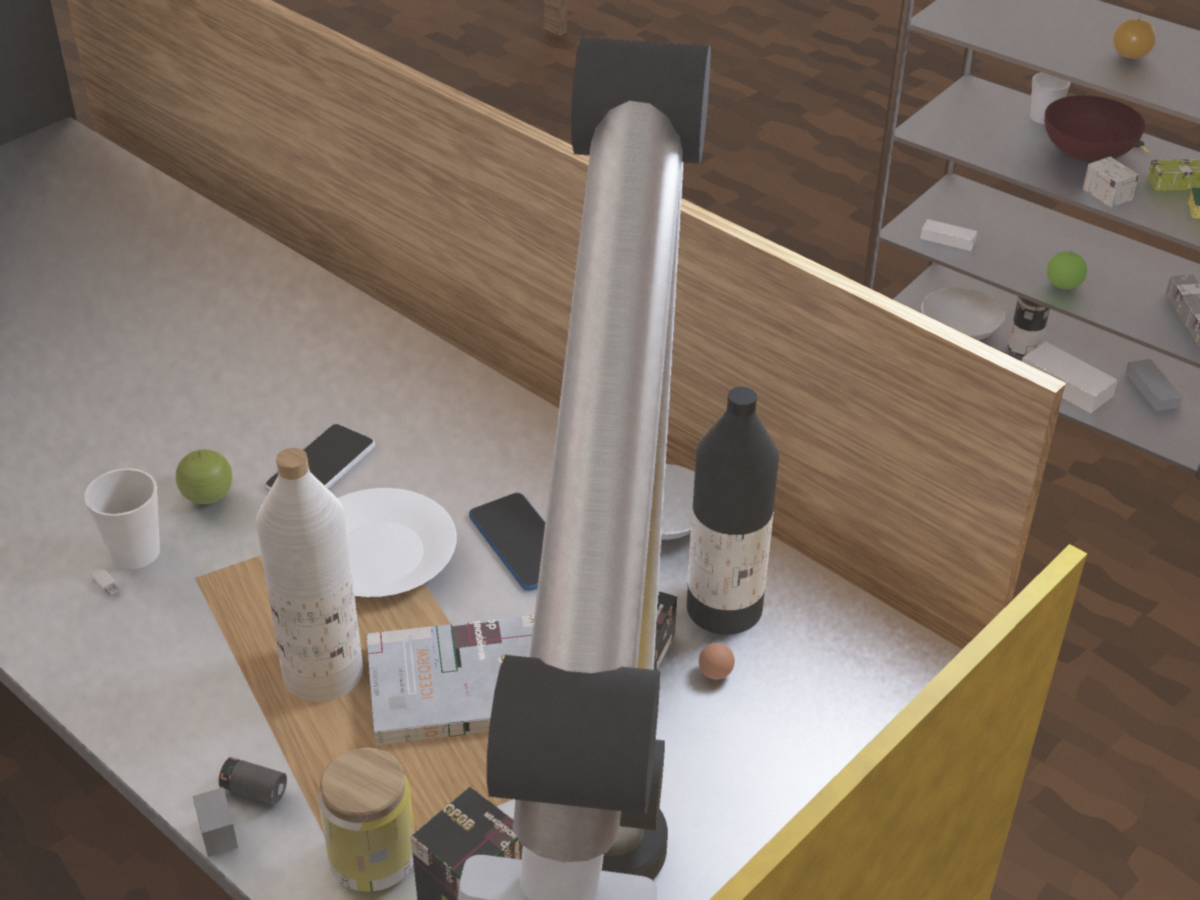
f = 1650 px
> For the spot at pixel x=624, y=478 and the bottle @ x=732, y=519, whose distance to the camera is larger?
bottle @ x=732, y=519
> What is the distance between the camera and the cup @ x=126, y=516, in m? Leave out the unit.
1.86
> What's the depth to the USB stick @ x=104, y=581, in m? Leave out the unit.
1.90
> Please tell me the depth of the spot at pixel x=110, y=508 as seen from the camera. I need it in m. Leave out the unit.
1.93
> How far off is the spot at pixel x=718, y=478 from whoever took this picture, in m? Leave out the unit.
1.72
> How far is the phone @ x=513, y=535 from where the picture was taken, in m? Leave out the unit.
1.97
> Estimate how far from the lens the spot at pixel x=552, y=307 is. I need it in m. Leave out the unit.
2.15
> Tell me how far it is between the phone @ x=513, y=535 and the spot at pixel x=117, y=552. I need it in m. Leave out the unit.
0.46
